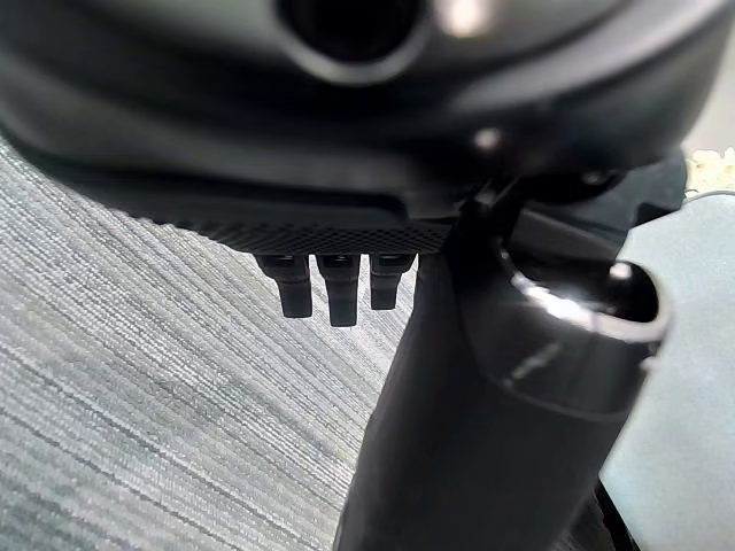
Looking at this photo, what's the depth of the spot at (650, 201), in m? 0.063 meters
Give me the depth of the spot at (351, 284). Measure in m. 0.129 meters
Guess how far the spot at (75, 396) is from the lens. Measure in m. 0.170 meters
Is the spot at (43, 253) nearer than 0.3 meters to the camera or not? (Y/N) Y
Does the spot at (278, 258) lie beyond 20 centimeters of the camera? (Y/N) N
